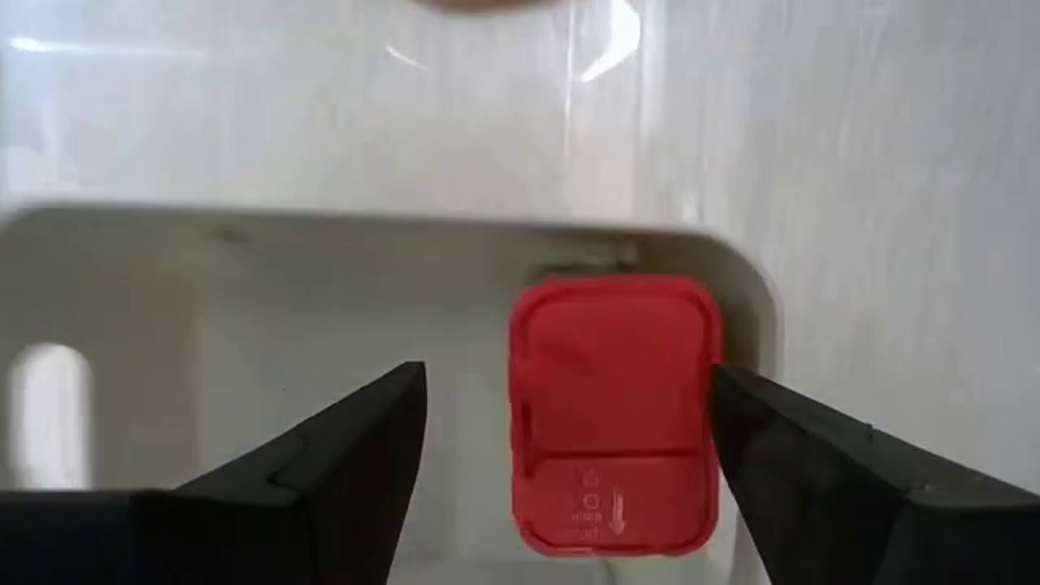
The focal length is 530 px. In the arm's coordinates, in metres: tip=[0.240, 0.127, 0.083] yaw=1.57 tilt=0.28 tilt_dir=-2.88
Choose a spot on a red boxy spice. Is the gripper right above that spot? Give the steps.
Red boxy spice: pixel (615, 413)
Where the gripper would land: (572, 389)
Error right in the picture: about 0.009 m
Error up in the picture: about -0.005 m
Picture right, in the arm's axes = (cos(yaw), sin(yaw)) = (cos(1.57), sin(1.57)) = (0.001, 1.000)
Picture up, in the arm's axes = (-sin(yaw), cos(yaw)) = (-1.000, 0.001)
Move = error right * picture right + error up * picture up = 0.009 * (0.001, 1.000) + (-0.005) * (-1.000, 0.001) = (0.005, 0.009) m
Goal = tip + move = (0.240, 0.127) + (0.005, 0.009) = (0.245, 0.136) m
Distance to move = sqrt(0.005^2 + 0.009^2) = 0.010 m
Lined up (within 0.02 m)? 0.010 < 0.02, so yes
